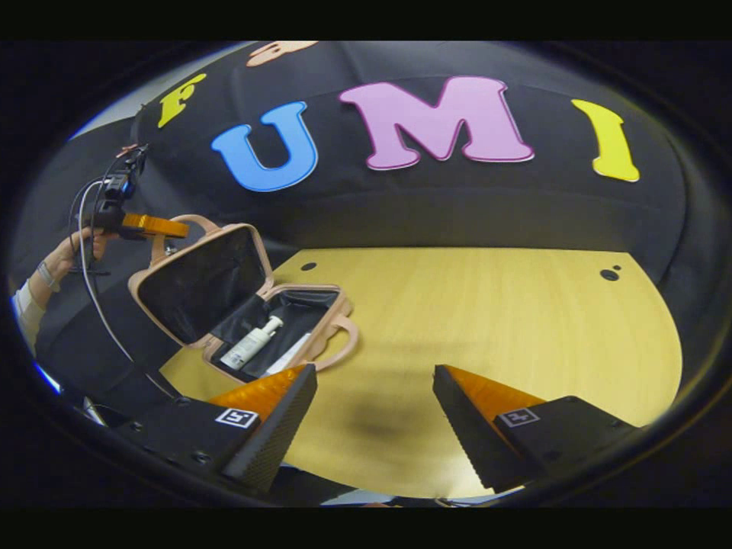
Need depth of the table at (x=489, y=320) from the camera. Measure in centimetres. Tell me briefly. That's 38.2 cm.
Need to know how much deeper pixel (x=442, y=188) is than the white pump bottle at (x=250, y=343). Measure in centimetres. Tell me briefly. 7.1 cm.
Depth reading at pixel (x=339, y=255)? Measure in centimetres. Tell me briefly. Depth: 76.4 cm.
What is the depth value of pixel (x=260, y=323)? Measure in centimetres. Tell me briefly. I'd say 50.4 cm.
